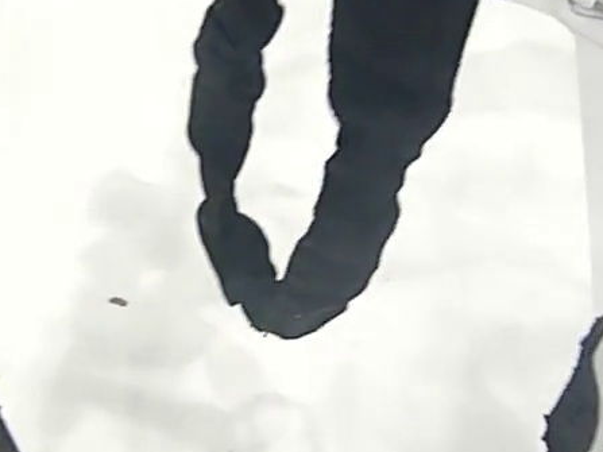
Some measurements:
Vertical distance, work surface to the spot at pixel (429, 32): 235 mm.
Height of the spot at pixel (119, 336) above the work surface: 0 mm.
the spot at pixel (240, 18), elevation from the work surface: 204 mm.
